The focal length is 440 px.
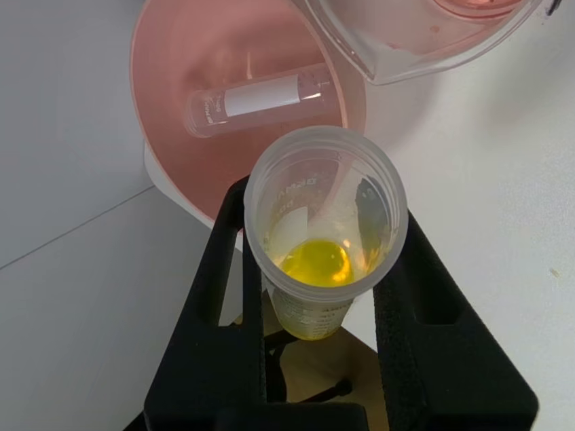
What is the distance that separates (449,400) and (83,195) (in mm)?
374

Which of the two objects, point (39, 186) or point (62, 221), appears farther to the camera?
point (62, 221)

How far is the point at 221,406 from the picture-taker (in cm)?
6.6

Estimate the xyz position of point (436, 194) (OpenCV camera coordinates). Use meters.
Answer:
(0.092, -0.013, 0.274)

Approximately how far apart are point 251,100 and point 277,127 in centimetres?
5.2

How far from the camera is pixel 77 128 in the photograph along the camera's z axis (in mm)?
334

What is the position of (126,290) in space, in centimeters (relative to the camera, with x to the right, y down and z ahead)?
(-18.8, 8.7, 50.7)

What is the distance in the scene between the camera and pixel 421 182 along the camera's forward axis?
0.907ft

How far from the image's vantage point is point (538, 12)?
0.202 m

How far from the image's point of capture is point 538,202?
0.241m

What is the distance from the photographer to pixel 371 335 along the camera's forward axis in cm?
36.2

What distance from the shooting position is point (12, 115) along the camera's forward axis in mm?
284

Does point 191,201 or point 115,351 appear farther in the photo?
point 115,351

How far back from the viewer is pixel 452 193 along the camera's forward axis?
0.268 metres

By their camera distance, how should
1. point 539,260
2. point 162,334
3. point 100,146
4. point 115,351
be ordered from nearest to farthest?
point 539,260
point 100,146
point 115,351
point 162,334

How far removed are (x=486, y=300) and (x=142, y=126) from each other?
0.249 metres

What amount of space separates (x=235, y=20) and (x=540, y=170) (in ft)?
0.637
